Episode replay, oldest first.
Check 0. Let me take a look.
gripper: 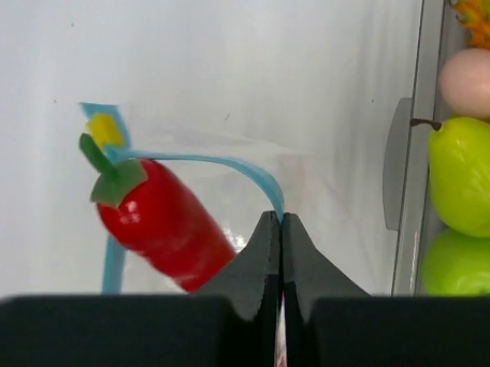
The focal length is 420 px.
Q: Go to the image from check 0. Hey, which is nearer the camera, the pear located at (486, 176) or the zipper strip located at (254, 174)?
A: the pear
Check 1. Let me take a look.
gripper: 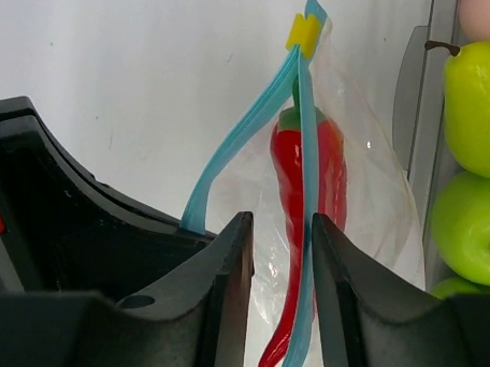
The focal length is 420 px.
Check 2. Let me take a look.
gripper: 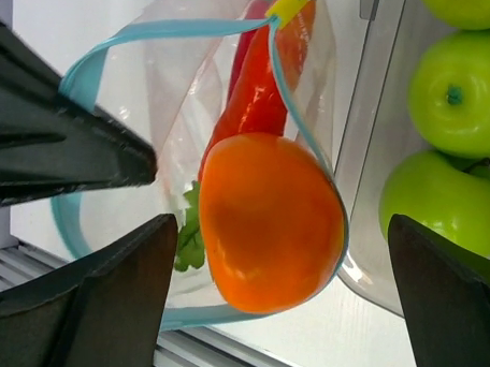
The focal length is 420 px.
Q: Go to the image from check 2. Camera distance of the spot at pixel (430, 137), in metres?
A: 0.248 m
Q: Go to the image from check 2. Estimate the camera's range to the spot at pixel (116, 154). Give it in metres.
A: 0.169 m
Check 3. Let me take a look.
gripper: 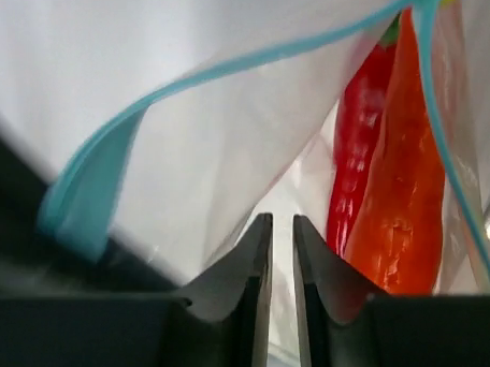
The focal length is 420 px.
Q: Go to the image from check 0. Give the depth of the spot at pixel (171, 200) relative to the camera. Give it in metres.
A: 0.156 m
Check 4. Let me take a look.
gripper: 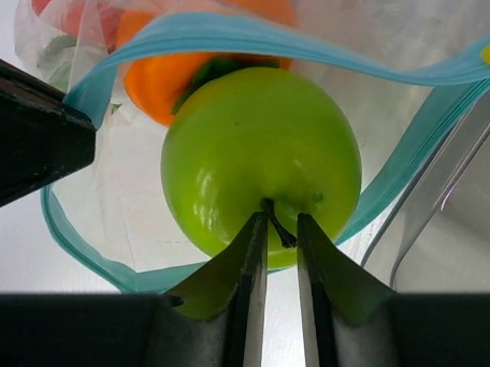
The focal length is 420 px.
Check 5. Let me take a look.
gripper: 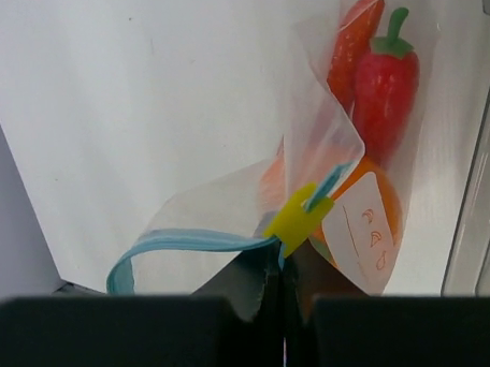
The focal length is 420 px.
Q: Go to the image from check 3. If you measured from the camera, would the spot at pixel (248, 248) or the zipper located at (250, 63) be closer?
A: the spot at pixel (248, 248)
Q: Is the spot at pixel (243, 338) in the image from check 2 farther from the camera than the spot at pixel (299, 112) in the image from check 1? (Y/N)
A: Y
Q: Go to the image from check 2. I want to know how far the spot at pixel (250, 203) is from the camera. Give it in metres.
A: 0.152 m
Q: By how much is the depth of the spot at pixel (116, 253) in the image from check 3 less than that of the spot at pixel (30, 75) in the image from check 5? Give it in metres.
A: 0.409 m
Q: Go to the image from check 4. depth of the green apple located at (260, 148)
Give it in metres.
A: 0.136 m
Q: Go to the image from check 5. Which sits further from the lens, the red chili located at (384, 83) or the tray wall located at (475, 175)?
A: the red chili
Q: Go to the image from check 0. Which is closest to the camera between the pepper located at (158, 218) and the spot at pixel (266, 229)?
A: the spot at pixel (266, 229)
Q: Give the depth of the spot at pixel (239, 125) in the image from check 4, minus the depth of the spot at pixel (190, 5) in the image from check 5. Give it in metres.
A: -0.194 m
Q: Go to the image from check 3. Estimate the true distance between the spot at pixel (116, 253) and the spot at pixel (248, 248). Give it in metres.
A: 0.034 m
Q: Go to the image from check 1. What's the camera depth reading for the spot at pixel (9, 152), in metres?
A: 0.117 m
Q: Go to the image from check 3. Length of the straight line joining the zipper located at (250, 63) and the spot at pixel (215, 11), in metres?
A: 0.044 m
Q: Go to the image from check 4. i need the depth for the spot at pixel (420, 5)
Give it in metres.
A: 0.201 m
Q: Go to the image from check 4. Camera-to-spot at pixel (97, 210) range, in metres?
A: 0.301 m
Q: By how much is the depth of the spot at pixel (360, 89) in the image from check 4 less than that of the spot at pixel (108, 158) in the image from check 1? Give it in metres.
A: 0.227 m
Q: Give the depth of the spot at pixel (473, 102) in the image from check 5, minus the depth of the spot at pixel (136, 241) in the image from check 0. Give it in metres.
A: 0.080 m
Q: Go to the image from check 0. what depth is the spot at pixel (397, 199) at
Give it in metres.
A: 0.271 m
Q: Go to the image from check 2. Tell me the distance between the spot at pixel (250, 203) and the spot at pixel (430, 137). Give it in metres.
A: 0.151 m
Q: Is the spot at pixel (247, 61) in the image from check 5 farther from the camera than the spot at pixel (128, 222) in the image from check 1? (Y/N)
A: Y
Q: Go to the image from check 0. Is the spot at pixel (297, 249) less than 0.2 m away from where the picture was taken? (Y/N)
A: Y
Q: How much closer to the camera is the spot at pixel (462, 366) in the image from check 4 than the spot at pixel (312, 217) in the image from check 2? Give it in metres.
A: 0.123 m
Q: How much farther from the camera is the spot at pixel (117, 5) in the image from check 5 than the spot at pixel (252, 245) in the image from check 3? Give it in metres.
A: 0.262 m
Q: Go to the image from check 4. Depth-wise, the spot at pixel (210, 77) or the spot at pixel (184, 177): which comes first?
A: the spot at pixel (184, 177)
